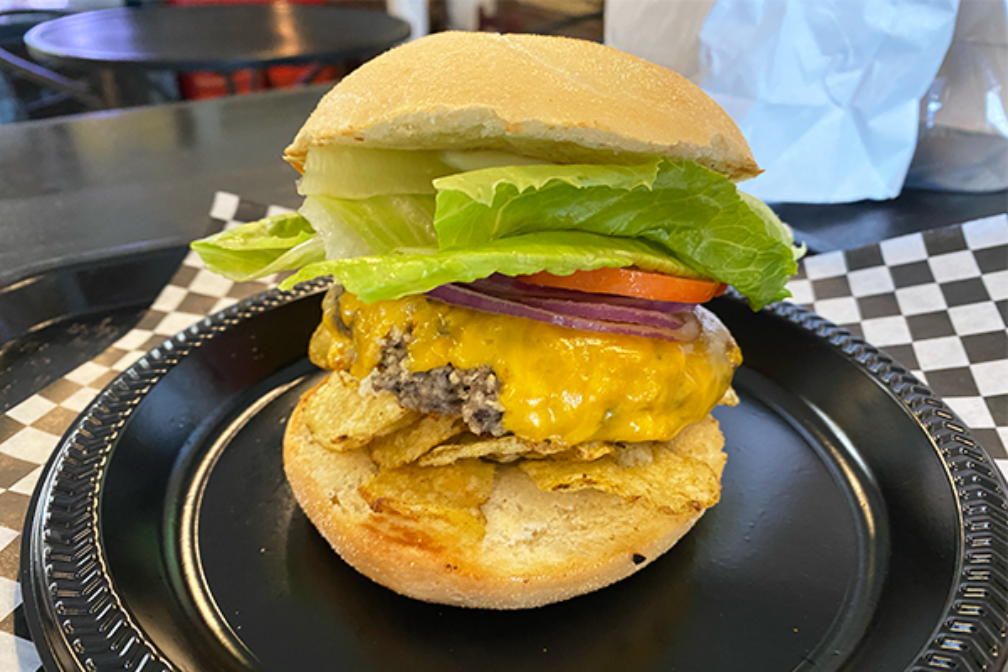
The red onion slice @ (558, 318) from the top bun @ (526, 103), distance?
Best guess: 5.3 cm.
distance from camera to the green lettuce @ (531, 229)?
21.1 cm from the camera.
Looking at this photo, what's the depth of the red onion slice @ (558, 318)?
Estimated at 21.5 cm.
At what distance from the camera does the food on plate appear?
Close to 21.6 cm.
